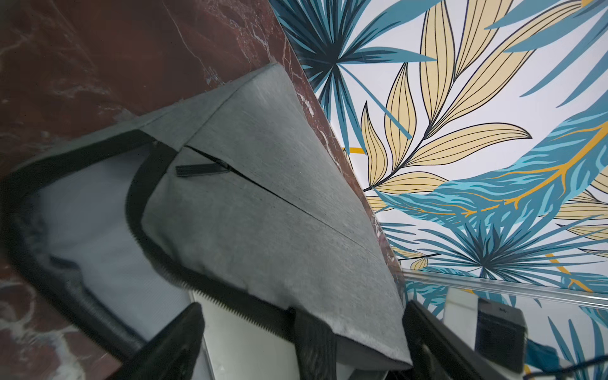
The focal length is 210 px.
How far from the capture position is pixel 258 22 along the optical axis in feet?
1.045

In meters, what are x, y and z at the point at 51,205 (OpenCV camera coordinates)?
(-0.173, 0.011, 0.146)

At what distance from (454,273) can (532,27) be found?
80.9 cm

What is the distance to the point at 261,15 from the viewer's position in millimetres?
326

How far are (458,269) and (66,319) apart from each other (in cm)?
103.4

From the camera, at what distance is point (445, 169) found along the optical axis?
1.662 ft

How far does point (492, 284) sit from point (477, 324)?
0.875 m

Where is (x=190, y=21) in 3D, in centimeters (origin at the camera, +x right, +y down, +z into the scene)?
(-12.4, -17.3, 23.3)

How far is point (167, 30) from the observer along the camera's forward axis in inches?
8.42

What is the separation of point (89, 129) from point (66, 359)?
15.5 cm

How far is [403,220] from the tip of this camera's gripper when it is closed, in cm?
69.1

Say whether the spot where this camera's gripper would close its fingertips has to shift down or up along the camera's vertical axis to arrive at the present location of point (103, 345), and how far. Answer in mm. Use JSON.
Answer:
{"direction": "down", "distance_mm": 61}

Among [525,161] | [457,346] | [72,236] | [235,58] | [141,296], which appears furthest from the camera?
[525,161]

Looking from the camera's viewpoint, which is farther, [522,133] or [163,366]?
[522,133]

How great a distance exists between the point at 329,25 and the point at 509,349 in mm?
437

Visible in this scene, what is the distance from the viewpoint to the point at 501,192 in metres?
0.505

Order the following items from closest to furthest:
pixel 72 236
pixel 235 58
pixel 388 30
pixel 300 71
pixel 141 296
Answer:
pixel 72 236 → pixel 141 296 → pixel 235 58 → pixel 388 30 → pixel 300 71

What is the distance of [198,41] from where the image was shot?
0.240m

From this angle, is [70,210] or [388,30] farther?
[388,30]

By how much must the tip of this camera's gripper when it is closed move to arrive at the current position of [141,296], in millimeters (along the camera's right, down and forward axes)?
(-139, 36, 87)

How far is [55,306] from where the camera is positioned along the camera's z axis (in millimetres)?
144

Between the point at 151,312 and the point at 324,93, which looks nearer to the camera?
the point at 151,312

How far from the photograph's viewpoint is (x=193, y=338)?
0.284 ft

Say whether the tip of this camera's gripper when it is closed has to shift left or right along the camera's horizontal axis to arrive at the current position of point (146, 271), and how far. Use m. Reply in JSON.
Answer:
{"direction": "left", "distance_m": 0.138}

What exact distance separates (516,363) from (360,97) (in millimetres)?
416

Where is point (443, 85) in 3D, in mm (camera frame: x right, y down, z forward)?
(250, -174, 380)

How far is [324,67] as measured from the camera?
1.380 feet
